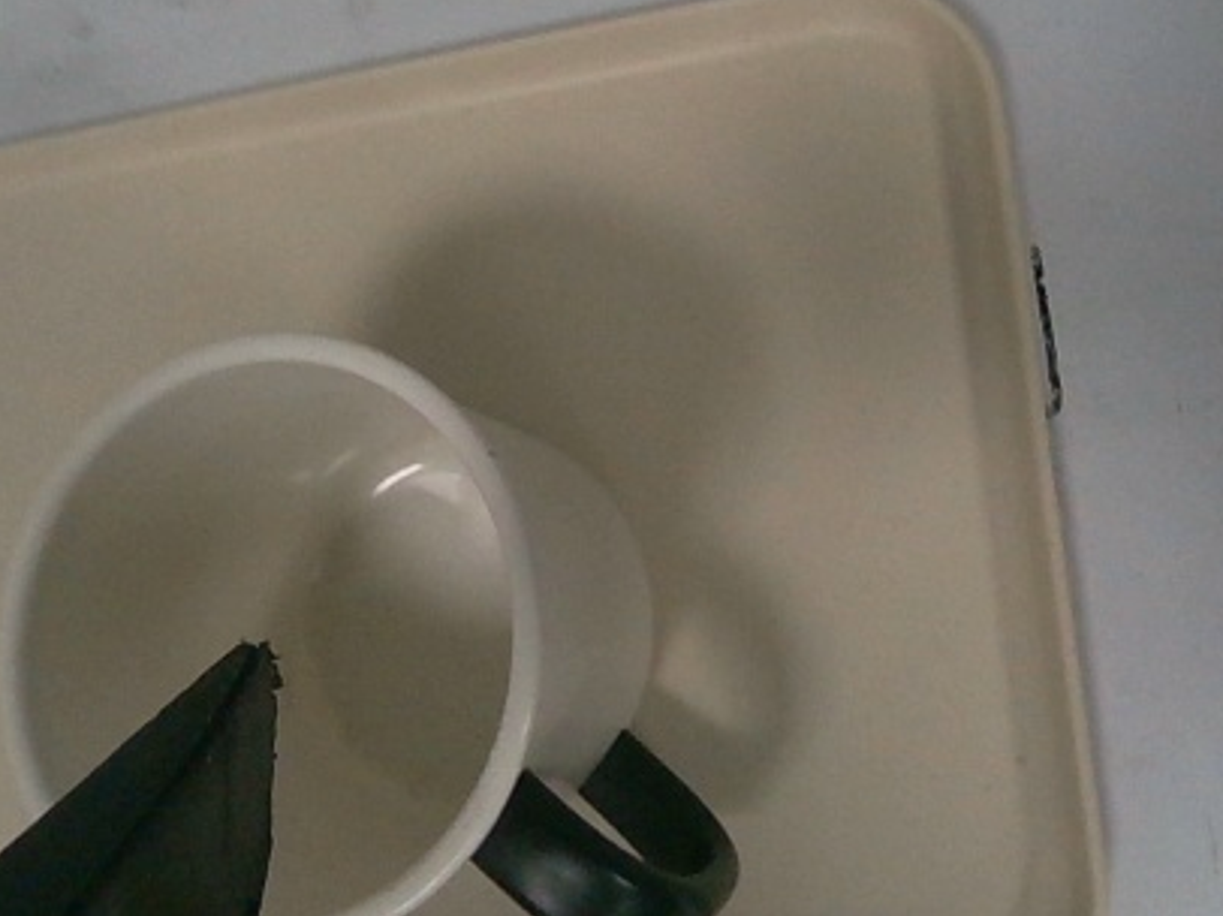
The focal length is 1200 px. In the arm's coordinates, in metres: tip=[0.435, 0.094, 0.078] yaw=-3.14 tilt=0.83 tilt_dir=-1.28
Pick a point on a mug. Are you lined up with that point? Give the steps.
Mug: at (302, 622)
Spot straight below the gripper: (877, 681)
Gap right in the picture ≈ -0.127 m
Gap up in the picture ≈ 0.011 m
Picture right, in the arm's axes = (cos(yaw), sin(yaw)) = (cos(-3.14), sin(-3.14)) = (-1.000, -0.002)
Picture up, in the arm's axes = (-sin(yaw), cos(yaw)) = (0.002, -1.000)
Move = gap right × picture right + gap up × picture up = -0.127 × (-1.000, -0.002) + 0.011 × (0.002, -1.000) = (0.127, -0.011) m
Target = tip + move = (0.435, 0.094) + (0.127, -0.011) = (0.562, 0.083) m
Distance to move = √(0.127² + (-0.011)²) = 0.127 m
Lined up (within 0.02 m)? 0.127 ≥ 0.02, so no
